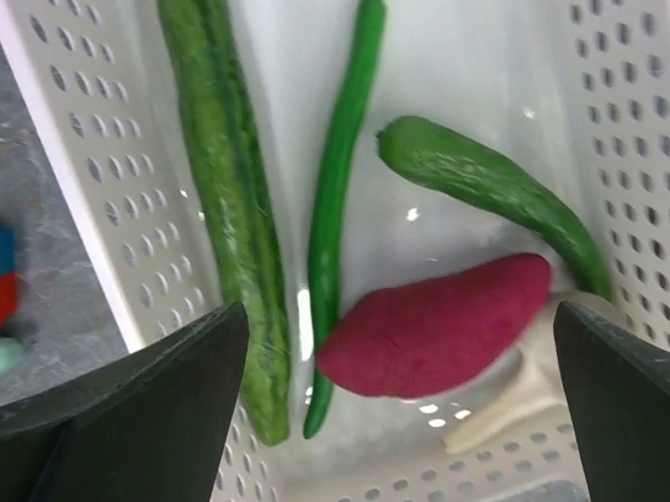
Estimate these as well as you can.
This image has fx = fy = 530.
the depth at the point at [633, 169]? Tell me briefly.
Maybe 0.209m.

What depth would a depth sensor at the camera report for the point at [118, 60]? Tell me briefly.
About 0.229m from the camera.

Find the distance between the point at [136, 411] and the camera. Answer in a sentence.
I'd say 0.093m.

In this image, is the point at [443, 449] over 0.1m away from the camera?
yes

